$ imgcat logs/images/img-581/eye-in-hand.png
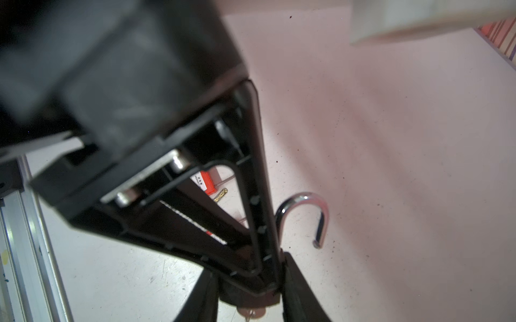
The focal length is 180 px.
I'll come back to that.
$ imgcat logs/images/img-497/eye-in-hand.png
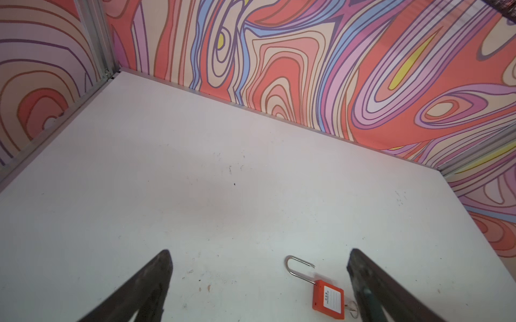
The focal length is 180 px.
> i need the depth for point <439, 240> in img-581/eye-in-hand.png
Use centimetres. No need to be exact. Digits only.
23
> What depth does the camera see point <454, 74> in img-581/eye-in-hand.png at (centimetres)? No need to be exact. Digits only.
28
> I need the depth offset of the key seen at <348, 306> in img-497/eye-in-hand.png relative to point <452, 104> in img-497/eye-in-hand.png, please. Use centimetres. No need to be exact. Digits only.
-23
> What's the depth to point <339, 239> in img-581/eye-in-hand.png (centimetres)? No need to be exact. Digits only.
23
